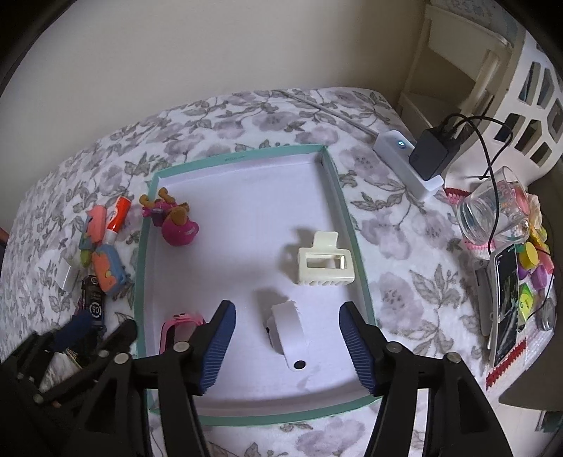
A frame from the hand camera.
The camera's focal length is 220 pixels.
Input: To get to the white watch, what vertical direction in the photo does the cream hair clip need to move in?
Output: down
Input: Given a 10 cm finger opening, is the cream hair clip too wide?
Output: nope
Input: Which direction on screen, down or up, brings the white watch to the tray at (x=355, y=255)?
Output: up
